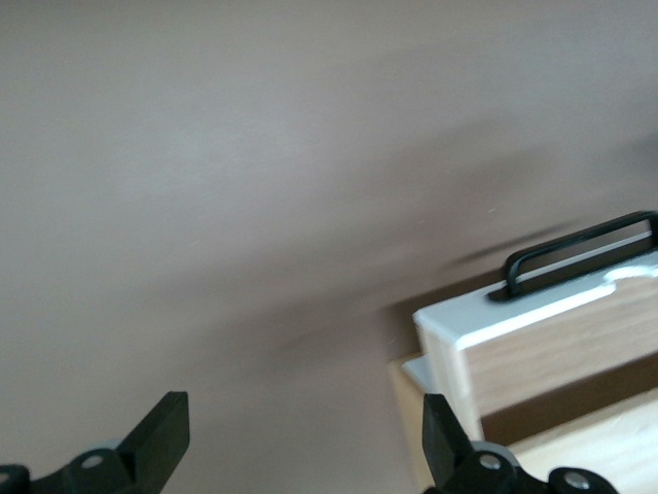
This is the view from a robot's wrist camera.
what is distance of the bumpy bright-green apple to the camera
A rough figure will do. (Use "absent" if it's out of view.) absent
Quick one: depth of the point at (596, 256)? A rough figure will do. Approximately 0.36 meters
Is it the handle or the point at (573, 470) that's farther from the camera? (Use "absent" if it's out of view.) The handle
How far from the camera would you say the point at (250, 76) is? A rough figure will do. Approximately 0.41 meters
